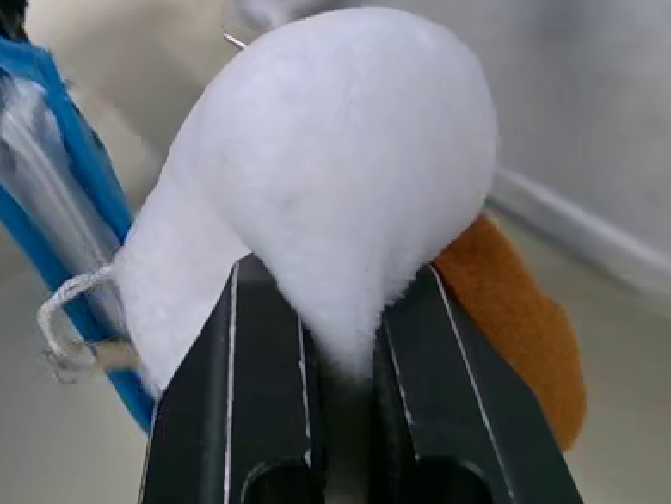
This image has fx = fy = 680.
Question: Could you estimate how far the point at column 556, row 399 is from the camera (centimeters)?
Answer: about 8.7 cm

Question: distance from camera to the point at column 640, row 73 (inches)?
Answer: about 10.1 in

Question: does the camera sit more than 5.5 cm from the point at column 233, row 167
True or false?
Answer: true

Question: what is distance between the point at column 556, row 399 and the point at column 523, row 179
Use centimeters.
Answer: about 15.6 cm

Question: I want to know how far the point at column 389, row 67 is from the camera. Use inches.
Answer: about 3.1 in

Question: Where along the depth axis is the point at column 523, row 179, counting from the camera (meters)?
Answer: about 0.233 m

